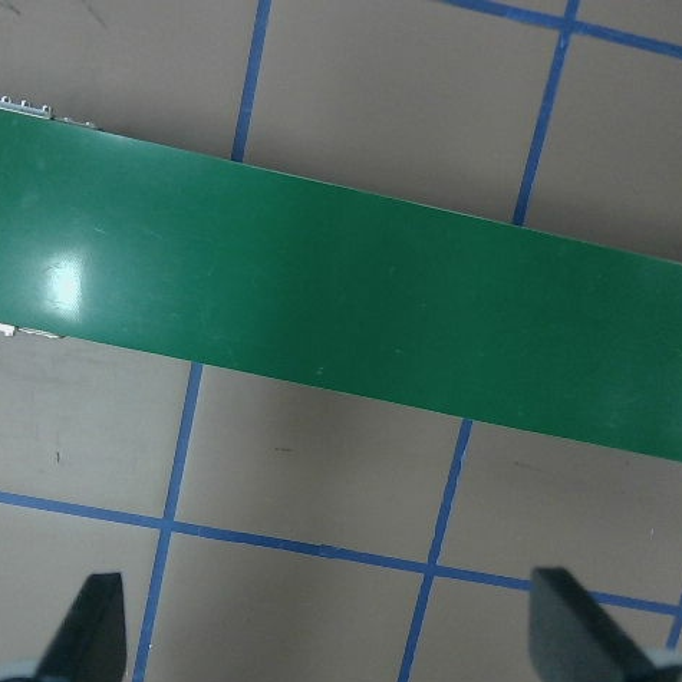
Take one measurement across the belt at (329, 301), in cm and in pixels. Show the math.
Actual size ≈ 14.7 cm
Edge pixels: (313, 385), (352, 190)
Size in pixels = √((352 − 313)² + (385 − 190)²) = 199 px
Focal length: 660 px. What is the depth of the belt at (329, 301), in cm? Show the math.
Depth = focal length × actual size ÷ size in pixels = 660 × 14.7 ÷ 199 = 48.8 cm
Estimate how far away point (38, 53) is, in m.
0.528
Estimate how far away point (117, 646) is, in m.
0.138
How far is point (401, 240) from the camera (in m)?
0.487
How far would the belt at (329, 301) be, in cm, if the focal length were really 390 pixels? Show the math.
Depth = focal length × actual size ÷ size in pixels = 390 × 14.7 ÷ 199 = 28.8 cm
